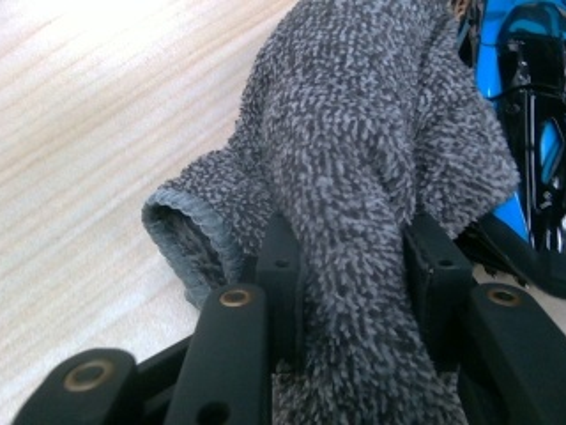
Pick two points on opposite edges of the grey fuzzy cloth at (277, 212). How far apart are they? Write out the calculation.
Real span ≈ 8.4 cm
Opposite edges: (144, 212), (487, 212)
Span in pixels = 487 - 144 = 343 px
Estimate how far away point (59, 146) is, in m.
0.129
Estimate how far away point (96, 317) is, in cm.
11.3
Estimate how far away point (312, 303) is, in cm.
7.5
